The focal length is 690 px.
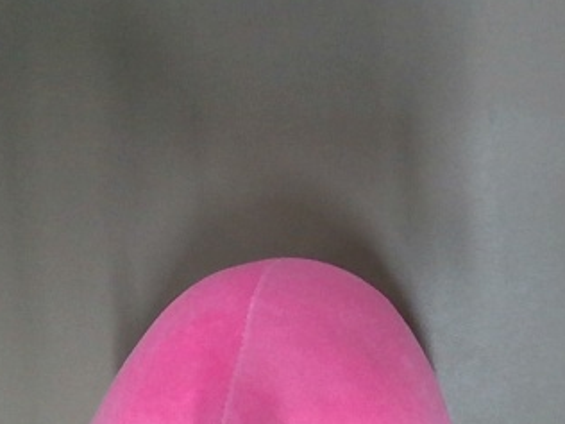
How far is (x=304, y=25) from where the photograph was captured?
0.336 meters

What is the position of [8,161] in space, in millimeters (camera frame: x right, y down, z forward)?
(-137, -24, 364)

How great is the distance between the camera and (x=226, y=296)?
26.0 centimetres

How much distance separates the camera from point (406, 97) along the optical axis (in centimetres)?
32.9

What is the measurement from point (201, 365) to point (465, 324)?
150mm

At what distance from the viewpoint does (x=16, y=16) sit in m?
0.359

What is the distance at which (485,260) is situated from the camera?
1.073 ft

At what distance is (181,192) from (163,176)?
0.012 metres

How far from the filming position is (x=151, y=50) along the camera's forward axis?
1.143 ft

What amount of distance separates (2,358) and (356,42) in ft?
0.797

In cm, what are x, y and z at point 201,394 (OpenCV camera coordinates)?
(-2.6, 6.0, 22.7)

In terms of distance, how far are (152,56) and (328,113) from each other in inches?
3.53

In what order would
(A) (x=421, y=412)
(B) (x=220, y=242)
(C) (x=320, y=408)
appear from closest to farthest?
(C) (x=320, y=408) → (A) (x=421, y=412) → (B) (x=220, y=242)

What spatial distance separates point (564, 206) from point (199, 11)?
0.198 metres

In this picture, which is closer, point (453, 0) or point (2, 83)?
point (453, 0)

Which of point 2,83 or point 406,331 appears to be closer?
point 406,331

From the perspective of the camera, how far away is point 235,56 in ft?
1.121

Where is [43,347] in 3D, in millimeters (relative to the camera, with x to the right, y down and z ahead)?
(-123, 71, 367)

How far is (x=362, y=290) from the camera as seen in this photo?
11.17 inches

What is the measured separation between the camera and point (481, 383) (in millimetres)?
330

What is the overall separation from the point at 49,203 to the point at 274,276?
0.150 metres

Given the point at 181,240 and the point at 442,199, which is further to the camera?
the point at 181,240

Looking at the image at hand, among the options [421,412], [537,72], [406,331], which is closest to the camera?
[421,412]
